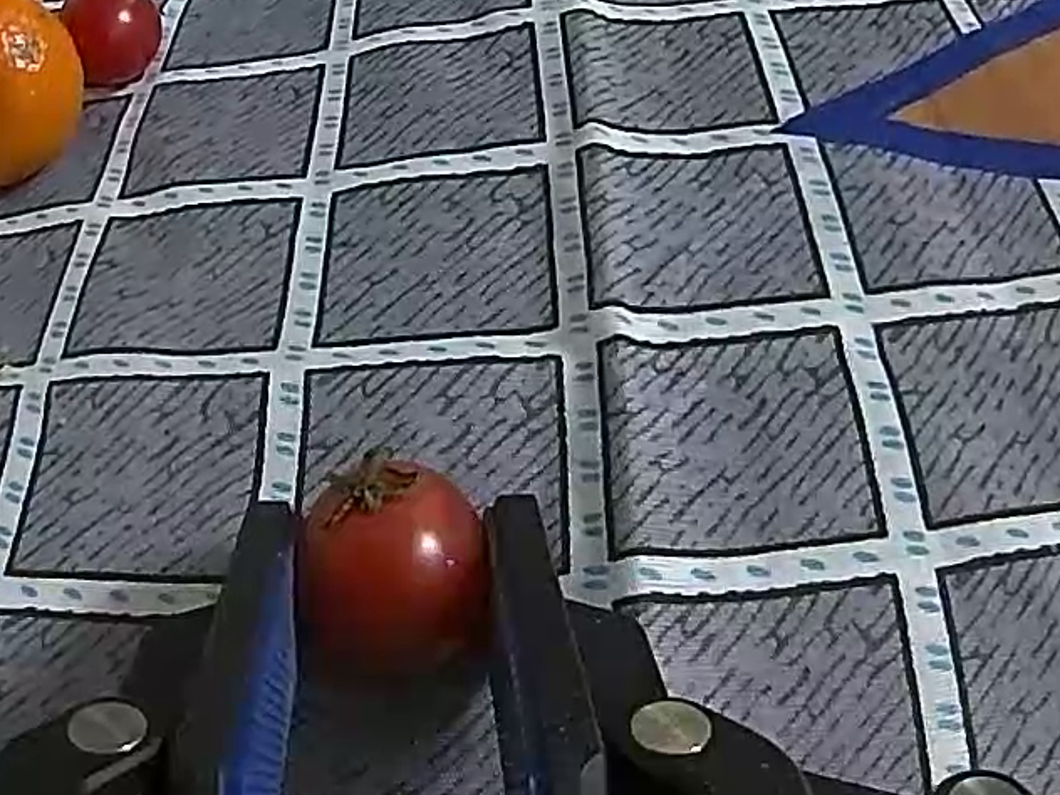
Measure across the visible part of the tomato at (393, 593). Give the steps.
Physical span ≈ 2.4 cm
Edges: (393, 458), (393, 673)
Span in pixels = 673 − 458 = 215 px
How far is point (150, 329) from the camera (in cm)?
16.5
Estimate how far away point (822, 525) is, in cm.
12.1
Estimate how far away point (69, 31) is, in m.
0.205
